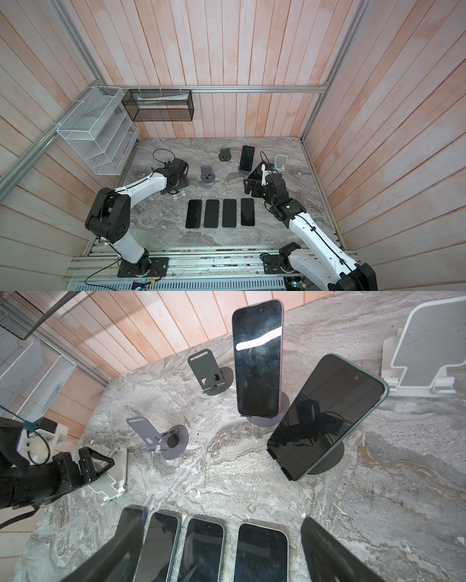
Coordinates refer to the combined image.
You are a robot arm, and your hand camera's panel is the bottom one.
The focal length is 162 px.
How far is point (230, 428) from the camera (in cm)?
34.3
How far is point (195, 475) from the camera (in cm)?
33.0
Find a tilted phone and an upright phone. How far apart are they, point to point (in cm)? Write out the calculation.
Tilted phone: at (325, 417), depth ≈ 18.4 cm
Upright phone: at (257, 359), depth ≈ 23.7 cm
Difference in the image plane ≈ 10.7 cm
Depth difference = 23.7 - 18.4 = 5.3 cm
Total distance = √(difference in the image plane² + depth difference²) = √(10.7² + 5.3²) = 11.9 cm
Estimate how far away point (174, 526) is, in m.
0.292
